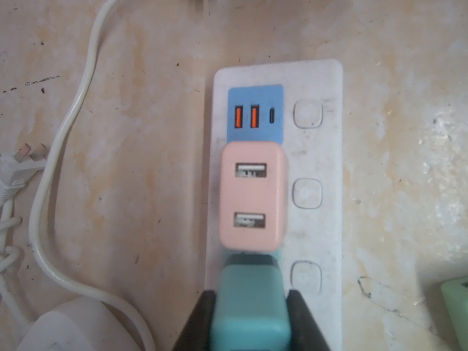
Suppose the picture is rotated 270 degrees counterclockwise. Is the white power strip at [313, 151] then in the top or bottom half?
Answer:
bottom
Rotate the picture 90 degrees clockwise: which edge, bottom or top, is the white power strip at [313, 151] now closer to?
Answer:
bottom
